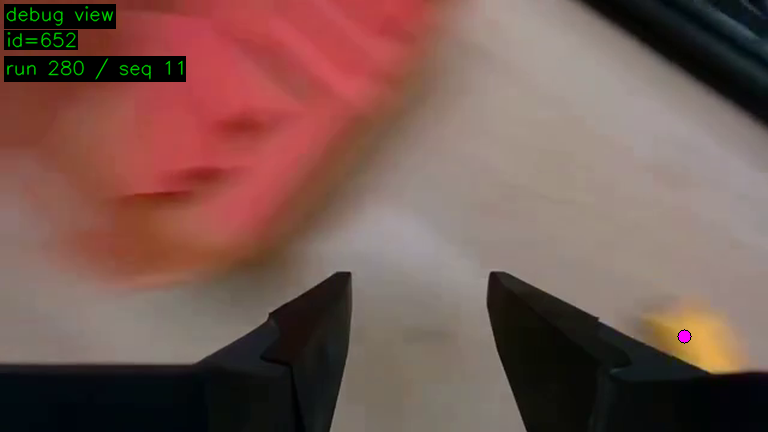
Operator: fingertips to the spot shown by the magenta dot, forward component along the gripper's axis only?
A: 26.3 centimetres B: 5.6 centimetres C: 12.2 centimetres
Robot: B
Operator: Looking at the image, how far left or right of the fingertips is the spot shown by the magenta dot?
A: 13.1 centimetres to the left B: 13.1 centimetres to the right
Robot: B
